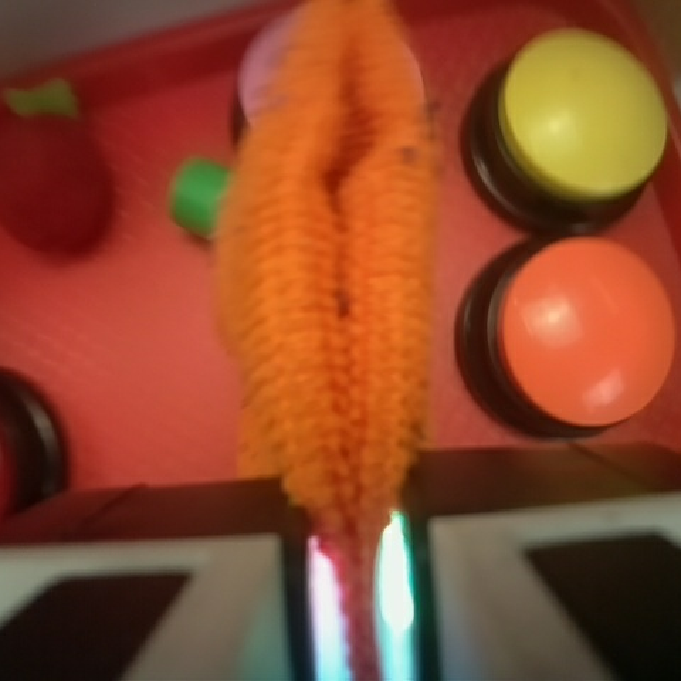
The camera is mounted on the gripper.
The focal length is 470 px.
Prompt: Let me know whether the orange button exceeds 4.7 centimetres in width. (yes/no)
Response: Yes

